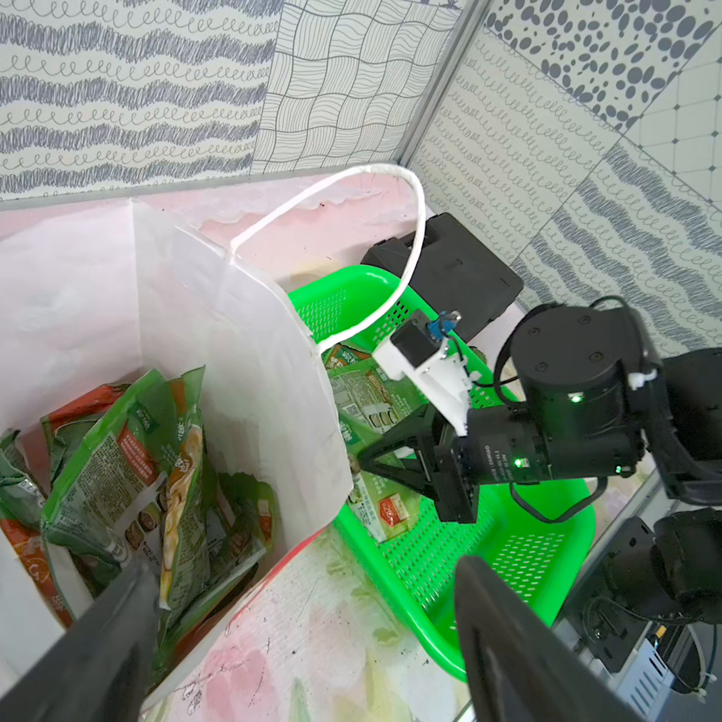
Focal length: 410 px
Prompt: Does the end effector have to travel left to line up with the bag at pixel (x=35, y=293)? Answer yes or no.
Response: yes

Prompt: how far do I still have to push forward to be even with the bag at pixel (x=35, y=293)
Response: 6.4 in

